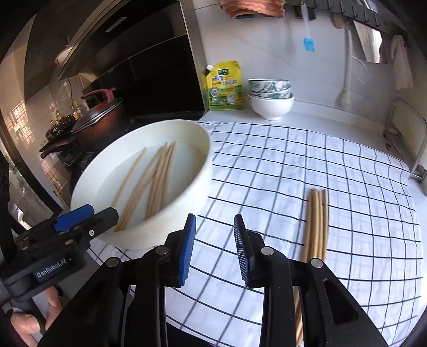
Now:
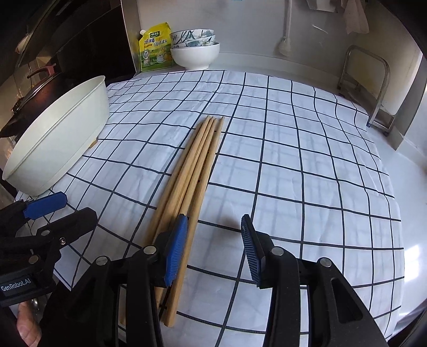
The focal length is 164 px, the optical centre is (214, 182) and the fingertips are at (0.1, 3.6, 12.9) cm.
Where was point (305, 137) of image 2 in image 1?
[372, 205]
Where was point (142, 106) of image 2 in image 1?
[244, 164]
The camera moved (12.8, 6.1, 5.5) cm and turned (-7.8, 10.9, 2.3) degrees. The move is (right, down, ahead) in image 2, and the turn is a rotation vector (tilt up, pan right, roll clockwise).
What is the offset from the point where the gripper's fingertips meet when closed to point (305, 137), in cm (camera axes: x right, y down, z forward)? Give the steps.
In image 1: (372, 205)
Lens distortion: too large to triangulate
Depth by eye: about 19.2 cm
Right of the camera: about 12.3 cm
Down from the camera: about -6.0 cm
Offset = (right, down, depth) - fingertips = (12.3, -6.0, 19.2) - (0.1, 3.6, 12.9) = (12.2, -9.6, 6.3) cm
Is that point where the fingertips would close? no
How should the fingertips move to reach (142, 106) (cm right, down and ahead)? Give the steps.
In image 1: (244, 164)
Lens distortion: too large to triangulate
Depth by eye: about 26.1 cm
Right of the camera: about -13.3 cm
Down from the camera: about -14.1 cm
Offset = (right, down, depth) - fingertips = (-13.3, -14.1, 26.1) - (0.1, 3.6, 12.9) = (-13.4, -17.7, 13.2) cm
Is that point where the fingertips would close? no
